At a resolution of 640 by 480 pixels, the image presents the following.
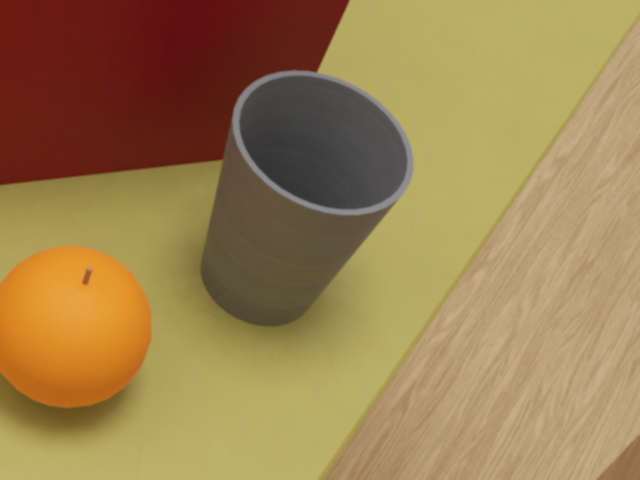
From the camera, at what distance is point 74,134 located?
26.42 inches

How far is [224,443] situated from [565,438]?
3.713 ft

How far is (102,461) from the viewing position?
1.983 ft

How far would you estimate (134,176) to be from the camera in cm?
71.1

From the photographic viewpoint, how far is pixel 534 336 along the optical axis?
1.786 metres

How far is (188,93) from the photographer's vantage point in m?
0.681

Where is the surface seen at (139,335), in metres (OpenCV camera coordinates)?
(-0.076, 0.040, 0.589)

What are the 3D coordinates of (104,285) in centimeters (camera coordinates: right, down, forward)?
(-9.0, 1.9, 58.3)

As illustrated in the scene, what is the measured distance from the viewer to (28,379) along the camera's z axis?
0.578 metres

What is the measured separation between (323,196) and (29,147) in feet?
0.470

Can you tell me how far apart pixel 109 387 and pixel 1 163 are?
14.1cm

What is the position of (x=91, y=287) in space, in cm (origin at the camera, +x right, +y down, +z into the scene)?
(-9.5, 2.0, 57.9)

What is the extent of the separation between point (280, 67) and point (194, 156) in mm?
70

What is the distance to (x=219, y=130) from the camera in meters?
0.716

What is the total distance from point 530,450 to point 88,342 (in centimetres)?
117.0

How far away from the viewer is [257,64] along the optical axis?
0.684 metres

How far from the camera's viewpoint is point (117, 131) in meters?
0.682

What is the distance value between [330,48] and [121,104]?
191 mm

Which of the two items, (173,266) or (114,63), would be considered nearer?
(114,63)
